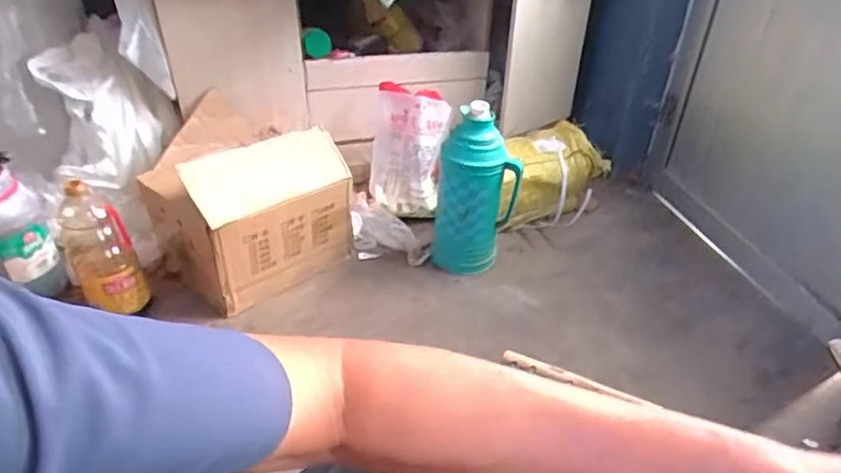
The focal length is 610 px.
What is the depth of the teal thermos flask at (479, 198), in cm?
128.7
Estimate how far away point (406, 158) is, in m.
1.358
